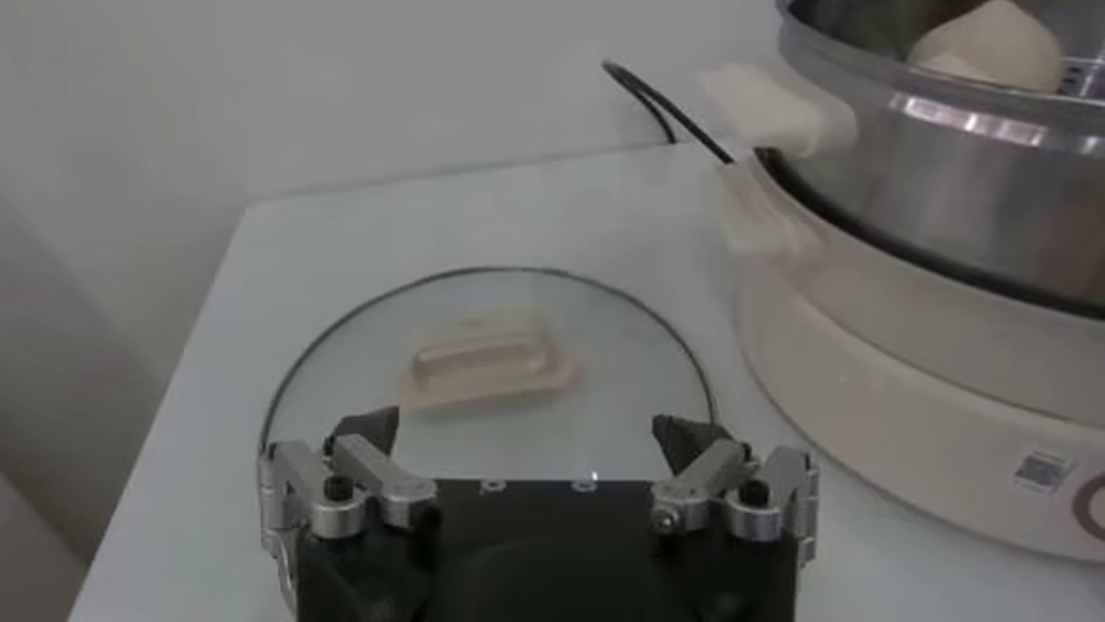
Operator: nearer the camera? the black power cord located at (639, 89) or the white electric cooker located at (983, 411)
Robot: That's the white electric cooker.
